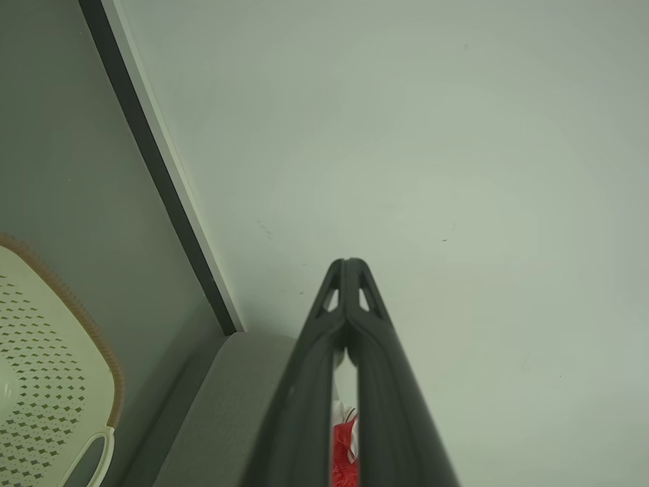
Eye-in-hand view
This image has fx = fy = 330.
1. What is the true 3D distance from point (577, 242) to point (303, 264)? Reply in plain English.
Best guess: 55.7cm.
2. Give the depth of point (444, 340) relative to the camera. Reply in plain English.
Point (444, 340) sits about 76.9cm away.
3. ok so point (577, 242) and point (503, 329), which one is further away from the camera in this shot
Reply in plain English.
Probably point (503, 329).
